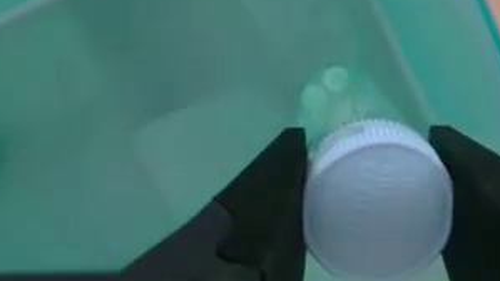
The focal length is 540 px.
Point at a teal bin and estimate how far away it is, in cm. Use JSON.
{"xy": [104, 47], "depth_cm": 16.3}
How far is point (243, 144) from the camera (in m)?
0.171
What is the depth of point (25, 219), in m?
0.167
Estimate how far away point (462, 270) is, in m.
0.085
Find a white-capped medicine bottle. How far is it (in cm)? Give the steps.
Pixel: (370, 204)
Edge pixels: (308, 174), (445, 169)
Size in pixels = √((445 - 308)² + (174 - 169)²) = 137 px
Real size ≈ 2.2 cm
Distance = focal length × real size / size in pixels = 540 × 2.2 / 137 = 8.7 cm
